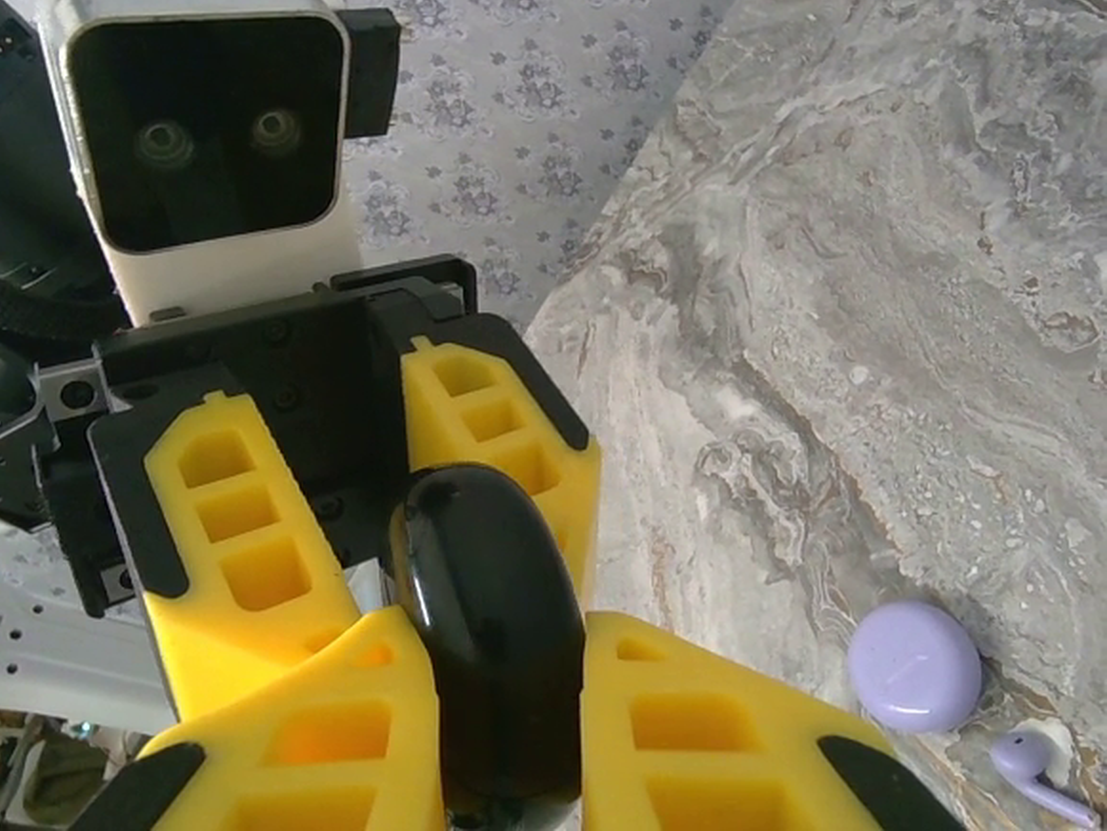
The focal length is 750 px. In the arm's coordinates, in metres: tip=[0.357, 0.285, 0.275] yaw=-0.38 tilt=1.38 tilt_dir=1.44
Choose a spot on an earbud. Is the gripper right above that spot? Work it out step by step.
Earbud: at (1020, 753)
Spot straight below the gripper: (508, 656)
Offset right in the image ≈ -0.037 m (measured parallel to the ground, though from here the point appears right of the landing spot)
Offset up in the image ≈ 0.051 m (measured parallel to the ground, though from here the point appears below the landing spot)
Image right, in the arm's axes = (cos(yaw), sin(yaw)) = (cos(-0.38), sin(-0.38)) = (0.929, -0.371)
Image up, in the arm's axes = (-sin(yaw), cos(yaw)) = (0.371, 0.929)
Move = offset right × image right + offset up × image up = -0.037 × (0.929, -0.371) + 0.051 × (0.371, 0.929) = (-0.015, 0.061) m
Target = tip + move = (0.357, 0.285) + (-0.015, 0.061) = (0.342, 0.346) m
Length of the move = √((-0.015)² + 0.061²) = 0.063 m
Lined up (within 0.02 m)? 0.063 ≥ 0.02, so no
